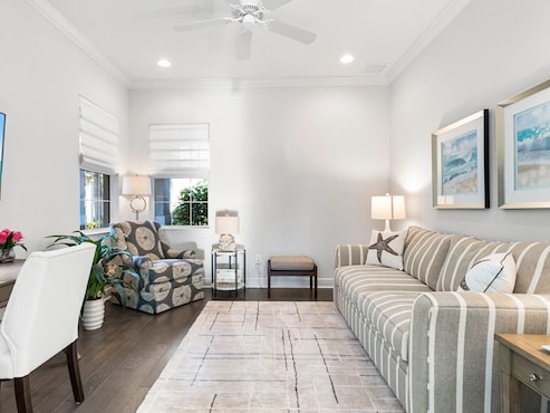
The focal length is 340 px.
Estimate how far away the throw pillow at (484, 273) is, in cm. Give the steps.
Endpoints: (461, 280), (516, 280)
Physical size ≈ 29.7 cm
Size in pixels = 516 - 461 = 55 px
Distance = focal length · physical size / size in pixels = 340 · 29.7 / 55 = 183.6 cm
